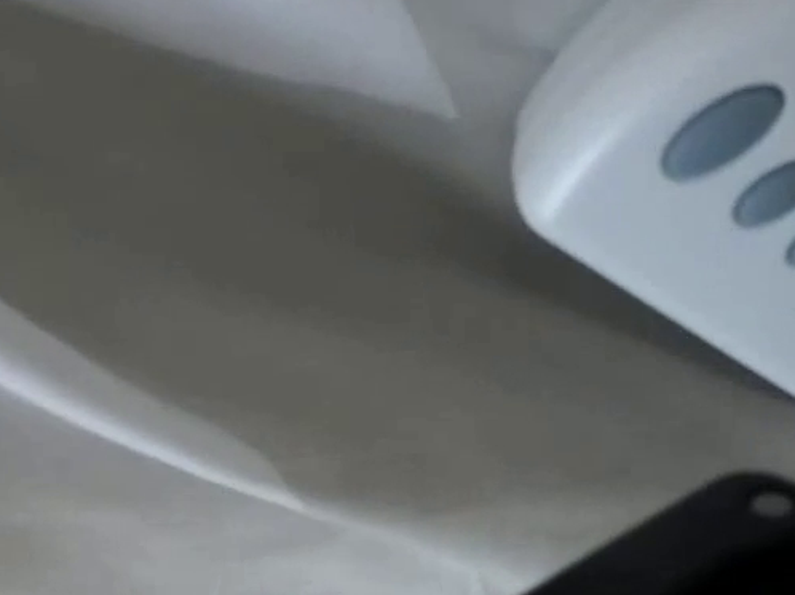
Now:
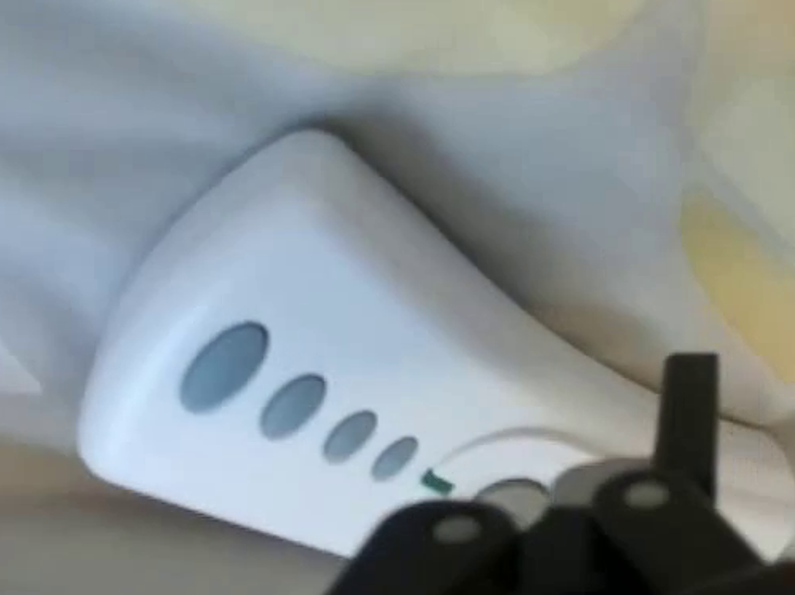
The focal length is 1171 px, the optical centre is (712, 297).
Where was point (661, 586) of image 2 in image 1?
on the gripper
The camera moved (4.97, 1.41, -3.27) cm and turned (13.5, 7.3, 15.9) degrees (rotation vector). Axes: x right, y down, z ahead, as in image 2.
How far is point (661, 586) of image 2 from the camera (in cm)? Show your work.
In image 1: it moves with the camera, so can't triangulate
Depth ~ 10.4 cm
